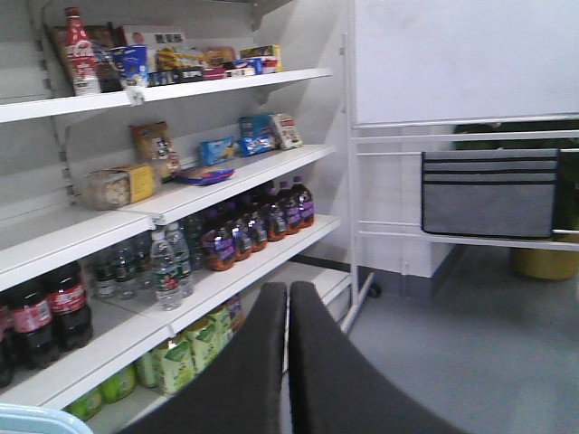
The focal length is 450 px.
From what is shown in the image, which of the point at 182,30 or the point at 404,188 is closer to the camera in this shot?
the point at 182,30

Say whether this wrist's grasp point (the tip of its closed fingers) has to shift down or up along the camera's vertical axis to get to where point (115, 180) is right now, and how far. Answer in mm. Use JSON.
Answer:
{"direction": "up", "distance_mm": 91}

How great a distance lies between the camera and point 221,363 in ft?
0.255

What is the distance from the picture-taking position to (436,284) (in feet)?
6.604

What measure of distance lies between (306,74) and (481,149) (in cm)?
64.9

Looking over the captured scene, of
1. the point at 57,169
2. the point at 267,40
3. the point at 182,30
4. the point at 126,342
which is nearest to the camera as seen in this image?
the point at 126,342

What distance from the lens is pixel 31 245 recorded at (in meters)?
0.976

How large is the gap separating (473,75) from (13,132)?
1311 mm

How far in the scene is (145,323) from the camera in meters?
1.201

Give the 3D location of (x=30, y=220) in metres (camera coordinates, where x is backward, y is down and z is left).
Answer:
(-1.180, 0.043, 0.670)

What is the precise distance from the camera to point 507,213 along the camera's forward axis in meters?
1.455

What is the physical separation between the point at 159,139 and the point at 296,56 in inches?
32.17

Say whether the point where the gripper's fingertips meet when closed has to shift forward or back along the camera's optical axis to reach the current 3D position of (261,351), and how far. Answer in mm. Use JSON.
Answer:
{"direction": "back", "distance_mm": 38}

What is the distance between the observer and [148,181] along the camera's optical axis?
1.258 meters

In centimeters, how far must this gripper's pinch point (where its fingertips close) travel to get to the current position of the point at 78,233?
101.8

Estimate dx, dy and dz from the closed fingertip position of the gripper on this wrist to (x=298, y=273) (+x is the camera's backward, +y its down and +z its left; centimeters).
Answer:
(-183.6, 27.7, -5.1)

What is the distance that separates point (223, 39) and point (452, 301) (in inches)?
56.37

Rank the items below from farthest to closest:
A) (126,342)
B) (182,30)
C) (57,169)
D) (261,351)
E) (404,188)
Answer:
1. (404,188)
2. (182,30)
3. (57,169)
4. (126,342)
5. (261,351)

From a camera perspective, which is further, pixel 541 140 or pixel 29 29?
pixel 541 140

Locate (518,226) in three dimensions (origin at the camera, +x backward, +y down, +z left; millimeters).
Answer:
(-1456, 74, -749)

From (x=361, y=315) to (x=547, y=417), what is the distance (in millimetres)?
755

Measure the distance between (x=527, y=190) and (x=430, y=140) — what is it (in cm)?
33.6

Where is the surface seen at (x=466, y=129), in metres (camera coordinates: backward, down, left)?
(-1.573, -0.259, -0.627)

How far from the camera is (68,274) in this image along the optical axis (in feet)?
3.539

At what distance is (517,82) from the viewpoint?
1.341m

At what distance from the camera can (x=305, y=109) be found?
202.0cm

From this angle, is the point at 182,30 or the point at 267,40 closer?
the point at 182,30
